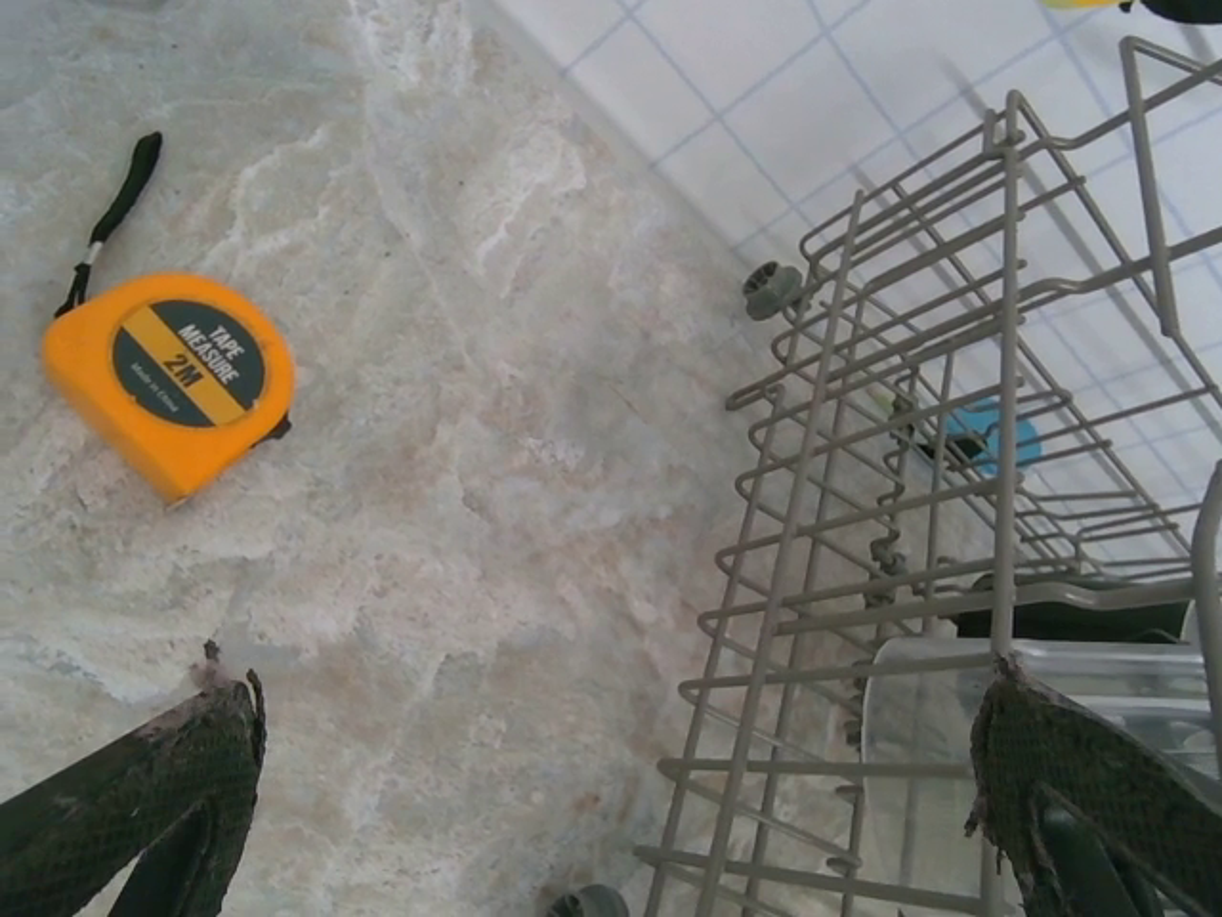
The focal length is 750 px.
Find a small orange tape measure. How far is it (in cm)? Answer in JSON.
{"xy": [167, 362], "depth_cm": 21.7}
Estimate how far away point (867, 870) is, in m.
0.361
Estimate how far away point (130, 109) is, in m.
0.252
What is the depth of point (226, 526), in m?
0.233
